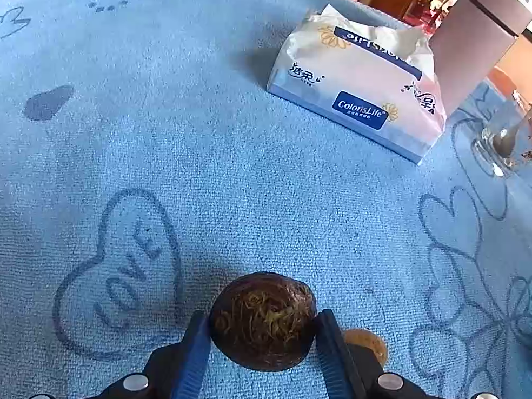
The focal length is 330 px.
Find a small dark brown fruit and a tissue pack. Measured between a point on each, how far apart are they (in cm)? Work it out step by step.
Small dark brown fruit: pixel (261, 320), depth ≈ 11.9 cm
Tissue pack: pixel (369, 78), depth ≈ 19.5 cm
Gap in the image plane ≈ 15.2 cm
Depth gap = 19.5 − 11.9 = 7.6 cm
Distance = √(gap in the image plane² + depth gap²) = √(15.2² + 7.6²) = 17.0 cm
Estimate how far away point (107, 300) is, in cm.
12.9
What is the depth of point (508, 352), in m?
0.177
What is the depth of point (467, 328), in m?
0.177
